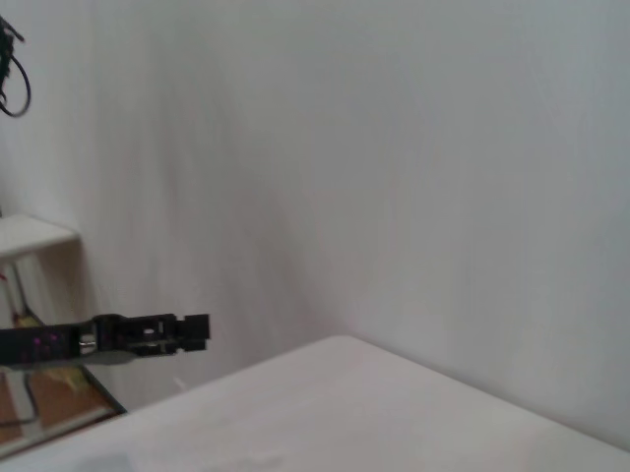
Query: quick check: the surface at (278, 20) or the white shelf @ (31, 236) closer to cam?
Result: surface at (278, 20)
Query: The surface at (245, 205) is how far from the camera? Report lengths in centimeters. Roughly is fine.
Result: 97
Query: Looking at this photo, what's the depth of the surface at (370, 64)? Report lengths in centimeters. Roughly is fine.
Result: 66
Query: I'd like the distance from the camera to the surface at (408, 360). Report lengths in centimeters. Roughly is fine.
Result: 73
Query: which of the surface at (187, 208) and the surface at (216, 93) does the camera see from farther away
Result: surface at (187, 208)
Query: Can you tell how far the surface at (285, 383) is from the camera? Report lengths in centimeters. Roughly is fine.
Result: 72
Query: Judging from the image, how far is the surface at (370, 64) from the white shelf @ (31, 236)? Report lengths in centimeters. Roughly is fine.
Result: 152
